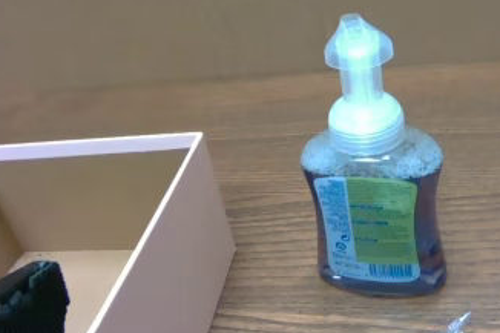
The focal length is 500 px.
Query: How big is the sideways gap from the hand to the box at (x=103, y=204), and which way? Measure in centimetres. Answer in a sentence.
Result: Measured sideways from the fingers, the position of the box is 14.5 cm to the left.
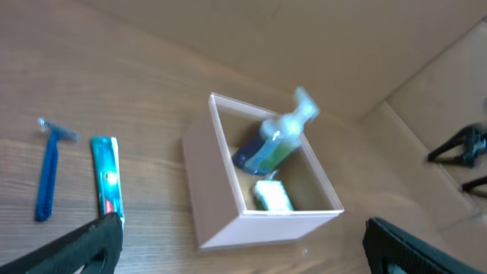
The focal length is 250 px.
Query: How big is the sideways gap from the hand to the box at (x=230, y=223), and which way? Measure in centimetres. Answer in a sentence.
Result: Measured sideways from the fingers, the position of the box is 1.4 cm to the left.
